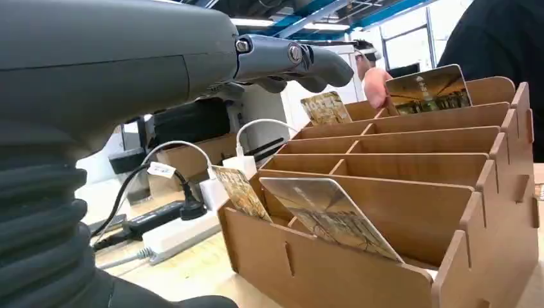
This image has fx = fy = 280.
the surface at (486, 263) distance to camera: 0.126 m
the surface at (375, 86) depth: 0.248 m
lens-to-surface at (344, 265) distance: 0.141 m
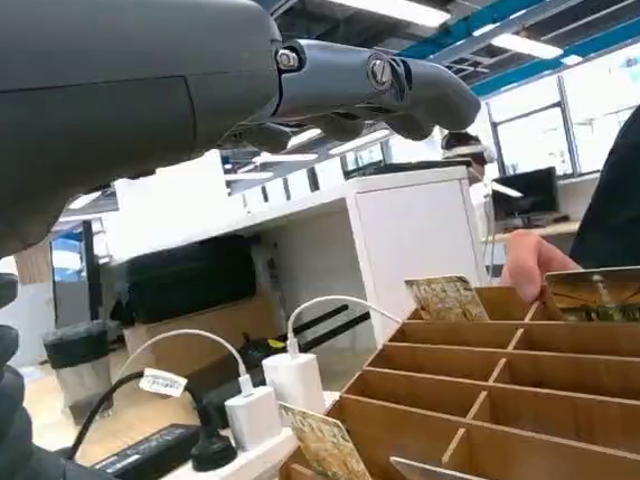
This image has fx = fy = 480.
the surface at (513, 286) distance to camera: 0.289 m
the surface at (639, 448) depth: 0.184 m
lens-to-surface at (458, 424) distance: 0.225 m
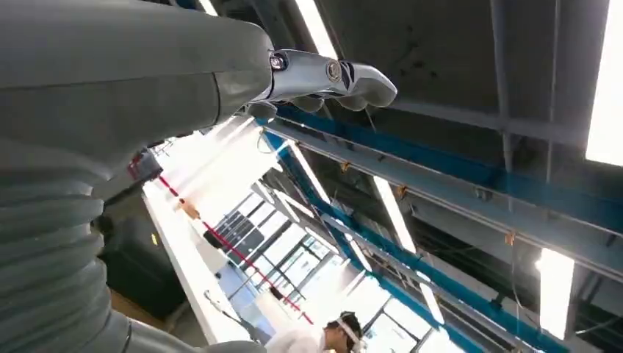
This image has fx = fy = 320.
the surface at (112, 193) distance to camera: 1.095 m
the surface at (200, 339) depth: 0.705 m
